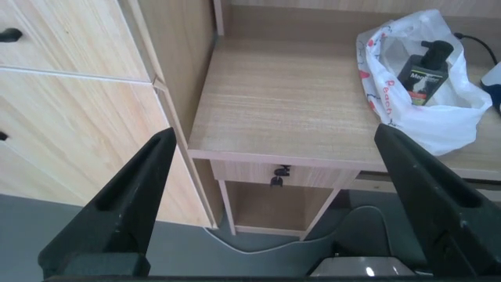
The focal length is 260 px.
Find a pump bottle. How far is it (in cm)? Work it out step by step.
Location: (427, 70)
Edges: (410, 56), (442, 83)
Apparent span = √((442 - 410)² + (83 - 56)²) = 42 px
True span ≈ 6.8 cm
Depth = focal length · true span / apparent span = 260 · 6.8 / 42 = 42.1 cm
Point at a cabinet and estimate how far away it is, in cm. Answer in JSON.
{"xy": [63, 78], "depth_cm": 38.8}
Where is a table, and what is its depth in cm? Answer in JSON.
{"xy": [273, 102], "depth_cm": 50.3}
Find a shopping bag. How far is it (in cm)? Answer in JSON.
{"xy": [423, 117], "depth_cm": 39.4}
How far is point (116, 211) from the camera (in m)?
0.080
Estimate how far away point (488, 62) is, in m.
0.586
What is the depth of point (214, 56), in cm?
57.4
